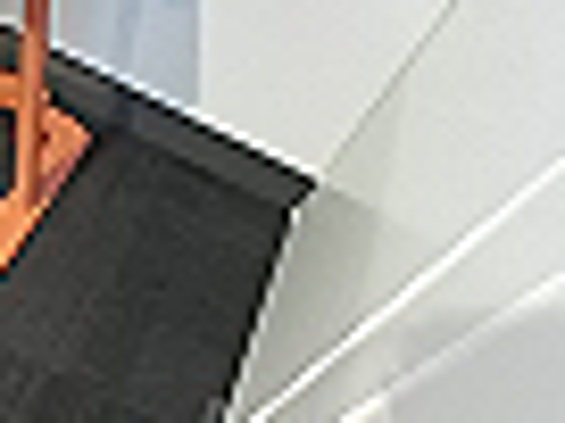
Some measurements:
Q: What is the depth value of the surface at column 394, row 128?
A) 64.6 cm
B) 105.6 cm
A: B
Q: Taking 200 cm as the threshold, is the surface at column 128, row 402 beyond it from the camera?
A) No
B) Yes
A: A
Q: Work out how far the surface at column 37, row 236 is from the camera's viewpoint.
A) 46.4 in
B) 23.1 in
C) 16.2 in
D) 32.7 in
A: A
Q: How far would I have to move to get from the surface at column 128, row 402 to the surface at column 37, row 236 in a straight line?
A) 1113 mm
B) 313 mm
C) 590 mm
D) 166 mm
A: B
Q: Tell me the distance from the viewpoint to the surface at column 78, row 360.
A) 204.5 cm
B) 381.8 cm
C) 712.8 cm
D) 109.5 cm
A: D
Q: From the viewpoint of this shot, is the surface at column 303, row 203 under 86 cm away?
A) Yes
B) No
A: B
